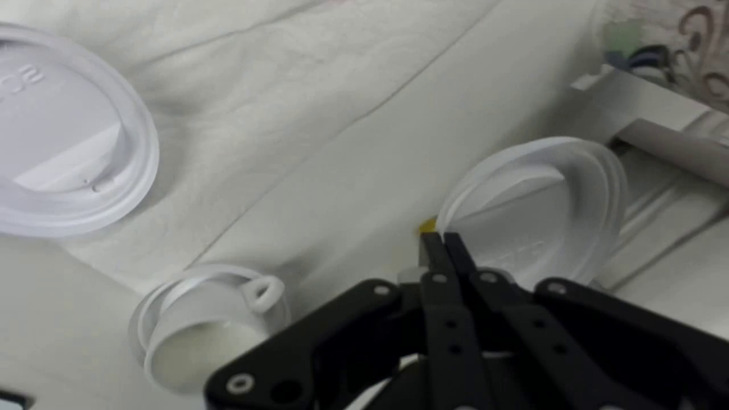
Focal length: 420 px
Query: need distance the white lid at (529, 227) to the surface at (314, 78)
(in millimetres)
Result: As the crow flies, the white lid at (529, 227) to the surface at (314, 78) is 128 millimeters.
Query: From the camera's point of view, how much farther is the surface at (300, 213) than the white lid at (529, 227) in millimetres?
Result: In this image, the surface at (300, 213) is behind the white lid at (529, 227) by roughly 64 millimeters.
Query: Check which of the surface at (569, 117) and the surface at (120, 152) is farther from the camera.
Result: Comparing the surface at (120, 152) and the surface at (569, 117), the more distant object is the surface at (569, 117).
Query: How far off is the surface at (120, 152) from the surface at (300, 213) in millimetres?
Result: Going straight from the surface at (300, 213) to the surface at (120, 152) covers 99 millimeters.
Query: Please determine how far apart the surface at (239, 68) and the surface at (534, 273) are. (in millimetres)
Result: distance from the surface at (239, 68) to the surface at (534, 273) is roughly 173 millimeters
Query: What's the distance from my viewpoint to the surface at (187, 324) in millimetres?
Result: In camera coordinates, the surface at (187, 324) has a depth of 215 millimeters.
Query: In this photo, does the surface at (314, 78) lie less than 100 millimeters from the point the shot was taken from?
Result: Nope.
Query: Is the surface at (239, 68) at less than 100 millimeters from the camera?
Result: Nope.
